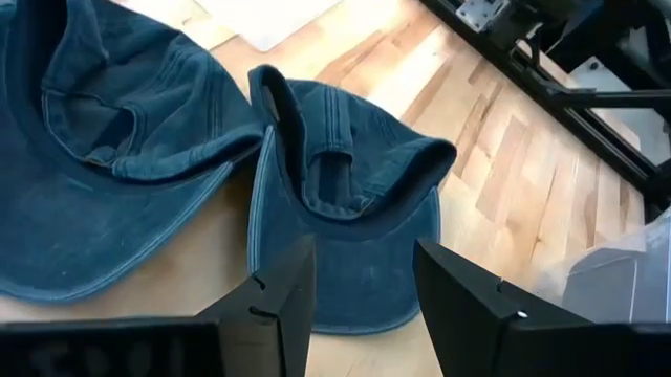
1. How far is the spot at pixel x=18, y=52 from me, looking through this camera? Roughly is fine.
Approximately 20 centimetres.
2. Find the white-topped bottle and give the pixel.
White-topped bottle not found.
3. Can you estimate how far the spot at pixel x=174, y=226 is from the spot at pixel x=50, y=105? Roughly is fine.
Approximately 12 centimetres.
